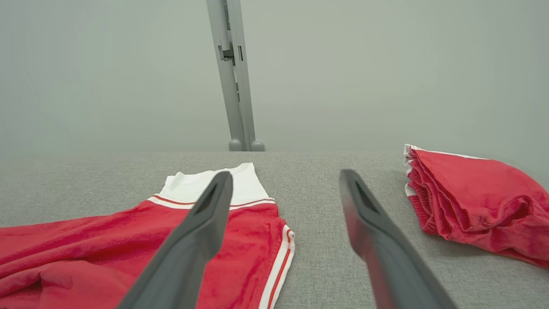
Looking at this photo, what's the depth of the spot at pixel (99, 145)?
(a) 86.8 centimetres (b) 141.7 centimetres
a

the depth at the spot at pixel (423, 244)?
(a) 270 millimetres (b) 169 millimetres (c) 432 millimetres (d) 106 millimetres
a

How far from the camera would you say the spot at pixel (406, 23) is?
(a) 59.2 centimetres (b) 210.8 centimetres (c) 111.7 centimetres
a

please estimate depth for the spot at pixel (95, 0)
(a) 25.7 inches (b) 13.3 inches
a

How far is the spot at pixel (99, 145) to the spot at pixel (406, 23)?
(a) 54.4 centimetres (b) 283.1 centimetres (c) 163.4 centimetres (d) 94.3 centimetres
d

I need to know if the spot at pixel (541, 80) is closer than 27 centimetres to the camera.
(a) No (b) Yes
a

